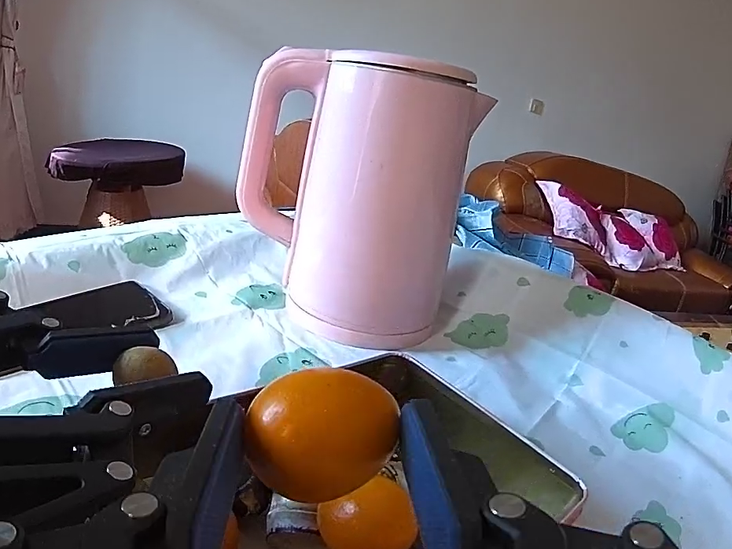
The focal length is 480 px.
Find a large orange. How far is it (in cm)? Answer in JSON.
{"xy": [323, 429], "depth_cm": 10.9}
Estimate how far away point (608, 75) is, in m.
2.586
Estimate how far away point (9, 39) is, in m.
1.618
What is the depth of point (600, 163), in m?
2.829
